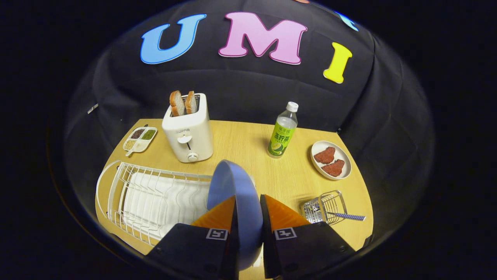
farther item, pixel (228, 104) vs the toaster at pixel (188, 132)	Pixel (228, 104)
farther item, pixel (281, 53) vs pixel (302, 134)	Pixel (302, 134)
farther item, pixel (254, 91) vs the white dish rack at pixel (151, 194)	Pixel (254, 91)
